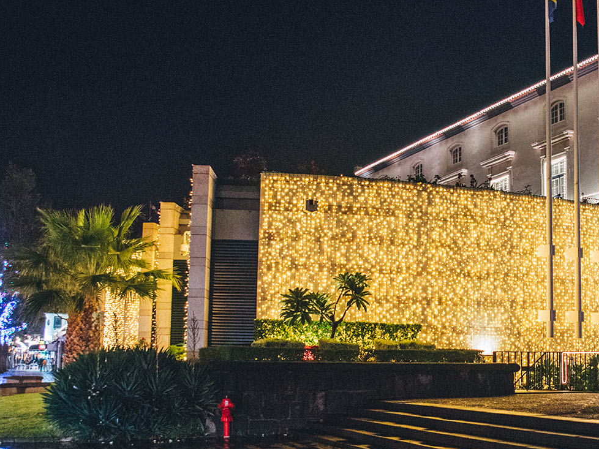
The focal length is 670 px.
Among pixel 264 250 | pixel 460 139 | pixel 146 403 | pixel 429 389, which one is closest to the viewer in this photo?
pixel 146 403

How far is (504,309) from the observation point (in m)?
21.3

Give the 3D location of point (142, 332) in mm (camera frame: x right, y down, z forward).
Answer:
(-5121, 3527, 21766)

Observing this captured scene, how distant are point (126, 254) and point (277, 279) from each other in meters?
4.78

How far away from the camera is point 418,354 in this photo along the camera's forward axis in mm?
15482

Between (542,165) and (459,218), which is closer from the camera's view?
(459,218)

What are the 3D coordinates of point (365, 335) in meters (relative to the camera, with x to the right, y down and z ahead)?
(1.89, 3.18, 18.82)

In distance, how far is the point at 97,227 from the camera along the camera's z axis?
1573cm

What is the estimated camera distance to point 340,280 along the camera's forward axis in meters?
18.4

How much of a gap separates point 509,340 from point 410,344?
5517mm

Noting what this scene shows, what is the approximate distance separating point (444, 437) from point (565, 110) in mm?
23202

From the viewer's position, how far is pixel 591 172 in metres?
27.7

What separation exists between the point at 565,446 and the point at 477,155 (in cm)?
2724

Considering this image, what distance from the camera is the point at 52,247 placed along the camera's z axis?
618 inches

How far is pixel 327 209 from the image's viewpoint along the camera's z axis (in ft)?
65.2

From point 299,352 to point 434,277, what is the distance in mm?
7049

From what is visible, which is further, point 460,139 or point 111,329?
point 460,139

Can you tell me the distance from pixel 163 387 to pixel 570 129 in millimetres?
22836

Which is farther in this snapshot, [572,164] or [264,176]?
[572,164]

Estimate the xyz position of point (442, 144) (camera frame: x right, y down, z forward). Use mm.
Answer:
(7807, -4348, 36617)

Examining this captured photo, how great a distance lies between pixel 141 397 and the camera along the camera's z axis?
1211 centimetres

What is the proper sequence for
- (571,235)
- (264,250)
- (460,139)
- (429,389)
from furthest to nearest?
(460,139) > (571,235) > (264,250) > (429,389)

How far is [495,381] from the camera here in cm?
1511
